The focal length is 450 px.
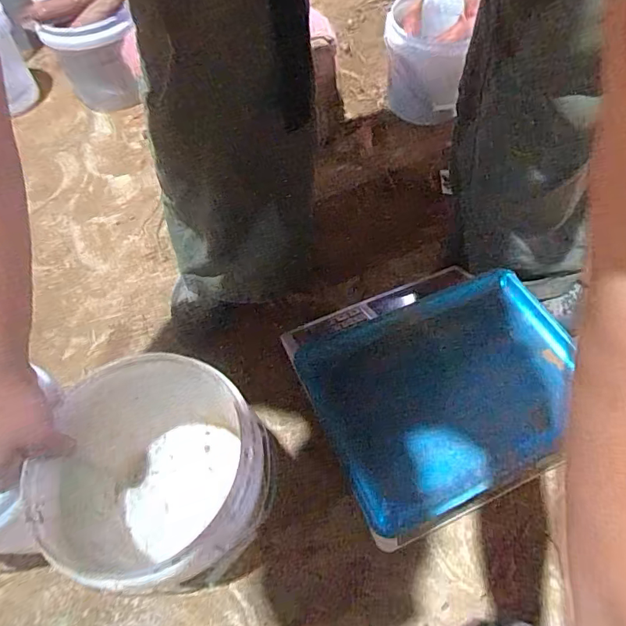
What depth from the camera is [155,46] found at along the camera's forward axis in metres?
0.407

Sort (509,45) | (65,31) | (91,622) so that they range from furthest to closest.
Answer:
(65,31)
(91,622)
(509,45)

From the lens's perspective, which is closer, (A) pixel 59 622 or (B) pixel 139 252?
(A) pixel 59 622

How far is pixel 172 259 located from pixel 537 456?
672 millimetres

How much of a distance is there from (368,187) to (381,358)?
0.456 metres

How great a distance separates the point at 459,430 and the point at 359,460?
12.4 centimetres

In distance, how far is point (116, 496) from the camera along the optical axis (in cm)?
55.1

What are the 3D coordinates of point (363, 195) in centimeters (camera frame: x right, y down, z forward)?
(10.2, -23.9, 92.1)

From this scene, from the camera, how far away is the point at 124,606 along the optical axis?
1.764 feet

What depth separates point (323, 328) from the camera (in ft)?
2.211

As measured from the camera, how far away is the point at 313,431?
65.8 centimetres

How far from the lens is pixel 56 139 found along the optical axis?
1.053 m

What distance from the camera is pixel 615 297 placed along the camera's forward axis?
19.3cm

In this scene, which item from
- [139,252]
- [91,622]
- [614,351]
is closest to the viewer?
[614,351]

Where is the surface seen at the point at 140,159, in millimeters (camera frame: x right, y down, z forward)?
(-385, -342, 1013)

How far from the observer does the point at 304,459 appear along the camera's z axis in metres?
0.635

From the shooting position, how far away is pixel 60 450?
43.9cm

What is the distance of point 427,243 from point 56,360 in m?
0.672

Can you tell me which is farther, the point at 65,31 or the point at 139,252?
the point at 65,31

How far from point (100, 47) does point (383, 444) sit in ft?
3.399

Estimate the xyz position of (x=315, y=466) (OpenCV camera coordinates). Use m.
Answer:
(0.003, 0.214, 0.632)

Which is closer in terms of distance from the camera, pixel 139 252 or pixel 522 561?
pixel 522 561

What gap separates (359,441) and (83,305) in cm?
55.6
